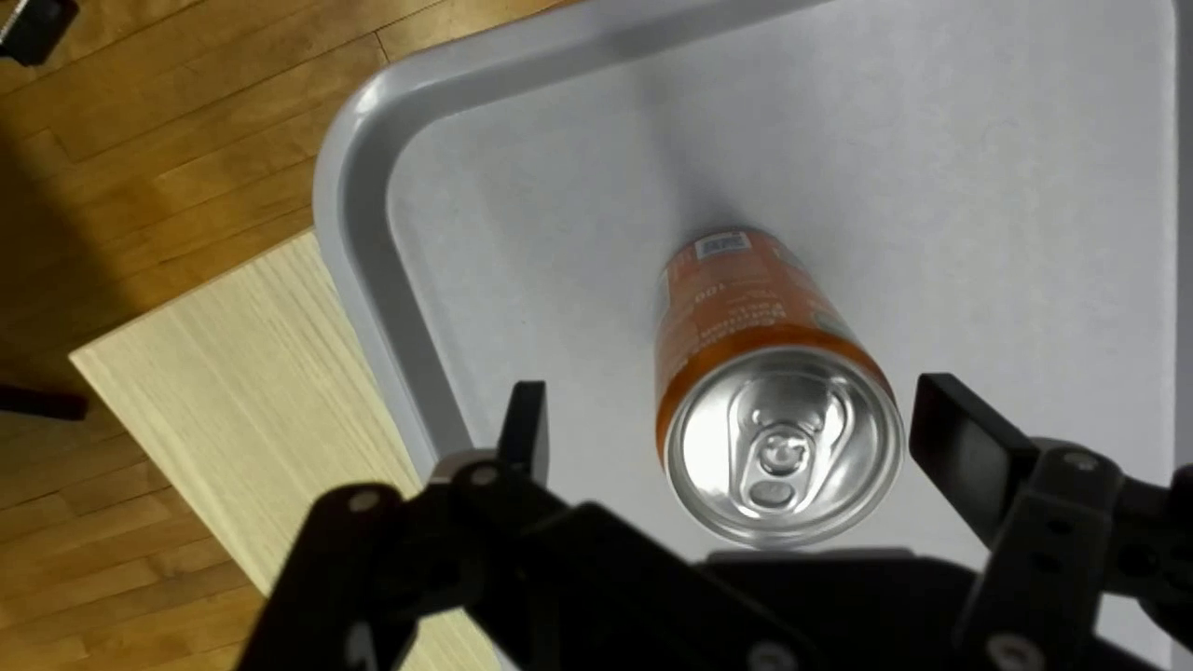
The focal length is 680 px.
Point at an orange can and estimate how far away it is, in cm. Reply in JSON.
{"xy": [776, 420], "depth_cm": 15.3}
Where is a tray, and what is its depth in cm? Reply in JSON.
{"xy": [934, 136], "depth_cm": 22.7}
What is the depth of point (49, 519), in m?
1.25
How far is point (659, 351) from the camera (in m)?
0.19
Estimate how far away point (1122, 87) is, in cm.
21.8
